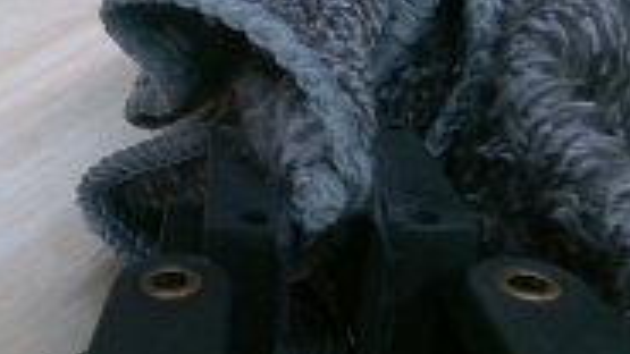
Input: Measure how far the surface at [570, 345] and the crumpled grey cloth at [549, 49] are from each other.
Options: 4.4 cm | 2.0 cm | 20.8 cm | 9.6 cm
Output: 4.4 cm
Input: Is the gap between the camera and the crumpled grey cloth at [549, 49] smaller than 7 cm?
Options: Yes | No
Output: No
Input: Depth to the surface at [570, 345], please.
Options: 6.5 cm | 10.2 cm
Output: 6.5 cm
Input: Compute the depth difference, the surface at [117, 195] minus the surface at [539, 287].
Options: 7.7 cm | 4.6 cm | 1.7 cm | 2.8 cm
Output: 2.8 cm
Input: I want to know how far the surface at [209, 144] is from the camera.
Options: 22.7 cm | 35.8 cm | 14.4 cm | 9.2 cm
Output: 9.2 cm
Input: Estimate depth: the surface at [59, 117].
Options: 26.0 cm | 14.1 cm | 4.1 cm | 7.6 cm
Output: 14.1 cm
